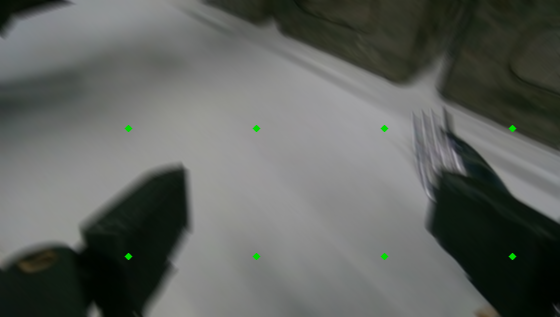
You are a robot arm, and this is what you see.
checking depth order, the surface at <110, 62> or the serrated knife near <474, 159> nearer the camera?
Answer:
serrated knife near <474, 159>
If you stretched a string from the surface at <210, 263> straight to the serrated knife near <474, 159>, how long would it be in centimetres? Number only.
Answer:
15.4
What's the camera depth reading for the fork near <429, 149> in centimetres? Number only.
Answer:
17.0
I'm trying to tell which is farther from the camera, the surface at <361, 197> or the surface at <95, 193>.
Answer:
surface at <95, 193>
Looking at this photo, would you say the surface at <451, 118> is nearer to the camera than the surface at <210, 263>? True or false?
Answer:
false
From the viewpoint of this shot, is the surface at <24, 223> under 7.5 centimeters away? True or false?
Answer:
false
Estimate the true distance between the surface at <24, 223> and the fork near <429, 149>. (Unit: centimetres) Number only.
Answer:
24.7
